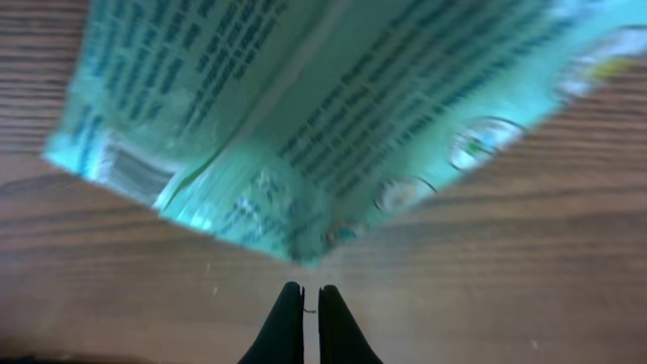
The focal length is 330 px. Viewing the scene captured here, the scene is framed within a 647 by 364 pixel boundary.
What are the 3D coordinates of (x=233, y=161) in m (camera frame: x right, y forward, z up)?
(-0.020, 0.076, 0.005)

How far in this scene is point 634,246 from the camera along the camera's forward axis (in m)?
0.117

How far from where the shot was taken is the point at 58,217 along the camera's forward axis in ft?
0.420

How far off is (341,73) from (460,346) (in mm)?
184

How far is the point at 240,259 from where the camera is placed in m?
0.139

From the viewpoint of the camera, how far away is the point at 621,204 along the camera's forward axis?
0.104 metres

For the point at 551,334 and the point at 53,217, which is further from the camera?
the point at 551,334

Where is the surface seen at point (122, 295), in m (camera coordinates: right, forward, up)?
(-0.103, 0.169, -0.060)

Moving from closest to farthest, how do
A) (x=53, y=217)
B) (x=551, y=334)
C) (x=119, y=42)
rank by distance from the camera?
(x=119, y=42), (x=53, y=217), (x=551, y=334)

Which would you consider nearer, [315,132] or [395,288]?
[315,132]

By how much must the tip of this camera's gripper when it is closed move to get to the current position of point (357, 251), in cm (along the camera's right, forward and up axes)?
(1.5, 3.5, 0.7)

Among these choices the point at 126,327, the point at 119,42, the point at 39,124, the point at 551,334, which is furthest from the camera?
the point at 126,327

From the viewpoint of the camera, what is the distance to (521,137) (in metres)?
0.090

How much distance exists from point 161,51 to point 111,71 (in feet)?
0.039

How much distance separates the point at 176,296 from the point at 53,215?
0.068 meters

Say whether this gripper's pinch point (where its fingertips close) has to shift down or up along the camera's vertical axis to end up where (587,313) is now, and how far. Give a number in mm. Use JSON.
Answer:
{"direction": "down", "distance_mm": 27}

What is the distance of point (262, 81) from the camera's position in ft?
0.219

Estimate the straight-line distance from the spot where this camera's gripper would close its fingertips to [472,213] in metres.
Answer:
0.059

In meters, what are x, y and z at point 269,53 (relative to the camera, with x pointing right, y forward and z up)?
(-0.010, 0.064, 0.025)

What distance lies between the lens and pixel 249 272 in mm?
146

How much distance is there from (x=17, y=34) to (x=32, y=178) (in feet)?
0.184

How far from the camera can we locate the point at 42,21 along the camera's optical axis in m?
0.076

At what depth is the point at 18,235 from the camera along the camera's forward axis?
0.451ft

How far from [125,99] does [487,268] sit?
0.136 meters

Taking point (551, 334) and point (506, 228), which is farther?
point (551, 334)

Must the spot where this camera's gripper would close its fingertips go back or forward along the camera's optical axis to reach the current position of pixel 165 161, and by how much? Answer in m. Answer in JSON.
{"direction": "back", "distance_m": 0.018}

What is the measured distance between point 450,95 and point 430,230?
0.222 feet
